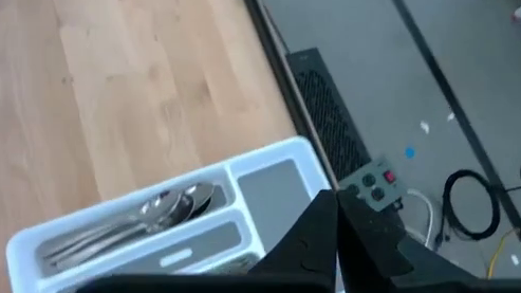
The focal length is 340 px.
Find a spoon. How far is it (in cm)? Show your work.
Location: (167, 208)
Edges: (54, 266), (191, 197)
Span in the image = sqrt((191 - 54)**2 + (266 - 197)**2) = 153 px
True span ~ 18.1 cm
Distance = focal length * true span / span in the image = 340 * 18.1 / 153 = 40.2 cm
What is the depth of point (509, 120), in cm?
183.6
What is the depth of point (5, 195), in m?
0.435
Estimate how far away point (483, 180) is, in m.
1.360
